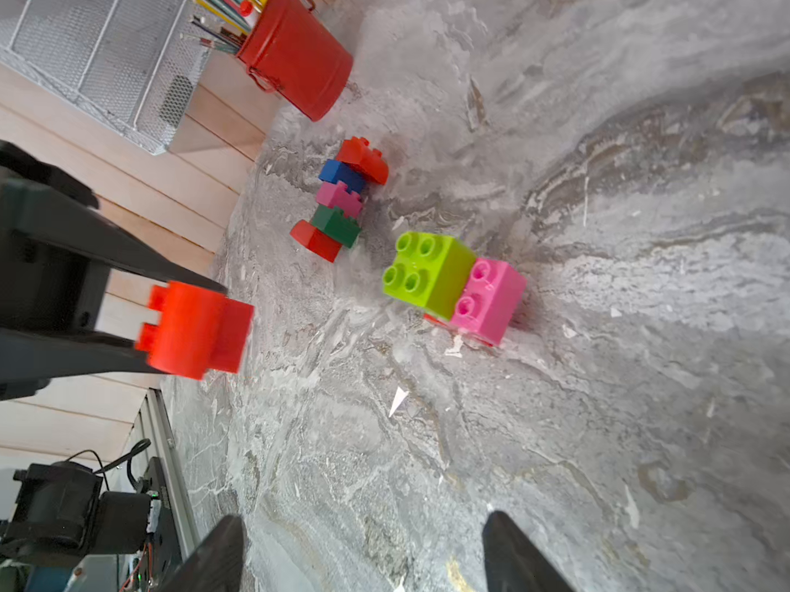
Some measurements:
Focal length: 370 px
Q1. Sweeping the pink brick at (488, 302) away from the blue brick at (337, 173) means moving it which way in the image, right or left?
A: left
B: right
A1. B

Q2. Suppose someone insists the lime brick at (426, 279) is not closer to the camera than the blue brick at (337, 173). Are they wrong or right?
A: right
B: wrong
A2. B

Q3. Does the blue brick at (337, 173) miss out on being the less distant of it and the lime brick at (426, 279) from the lens?
A: no
B: yes
A3. B

Q4. If the items were listed from top to bottom as they appear in the image, would the lime brick at (426, 279) come after the blue brick at (337, 173)?
A: yes
B: no
A4. A

Q5. If the arm carries something sideways from the blue brick at (337, 173) to the pink brick at (488, 302), which direction does it move across the picture, right or left?
A: left
B: right
A5. B

Q6. With scissors working up from the picture's bottom, which of the blue brick at (337, 173) or the pink brick at (488, 302) do they reach first?
A: the blue brick
B: the pink brick
A6. B

